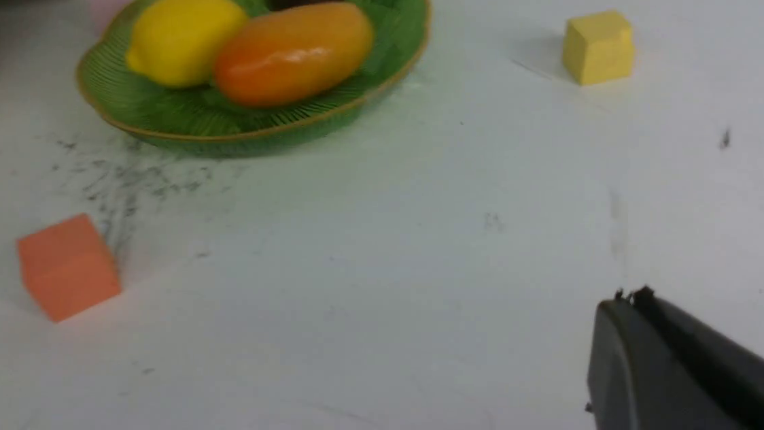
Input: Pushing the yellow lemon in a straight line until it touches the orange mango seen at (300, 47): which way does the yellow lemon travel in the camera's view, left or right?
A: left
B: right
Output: B
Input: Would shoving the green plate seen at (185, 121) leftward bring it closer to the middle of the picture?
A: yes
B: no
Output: B
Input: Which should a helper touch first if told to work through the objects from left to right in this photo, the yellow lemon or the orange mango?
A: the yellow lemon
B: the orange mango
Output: A
